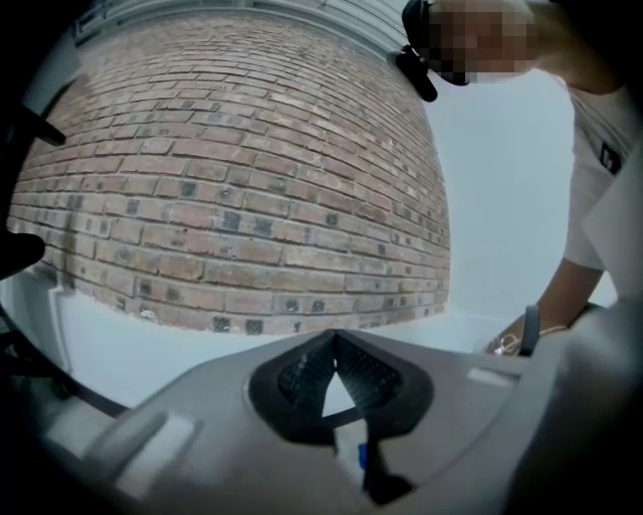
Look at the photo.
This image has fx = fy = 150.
How far does the camera sit from the brick wall at pixel (232, 200)? Roughly is fine.
~31cm
depth of the point at (411, 124)
Roughly is fine.
~68cm
Please estimate how far the brick wall at pixel (232, 200) lies from the point at (276, 335). Roughly is fine.
~34cm
Let me know the depth of the point at (267, 238). Roughly is fine.
~34cm
Distance of the point at (357, 249) from the lens? Roughly is fine.
~45cm
What's the distance to the point at (462, 306) from the camera position? Roughly is fine.
~63cm
How far into the scene is the point at (256, 197), counting from the camera? Roughly is fine.
~33cm
Is the point at (276, 335) nearer than 43cm to the camera or not? (yes/no)
Yes
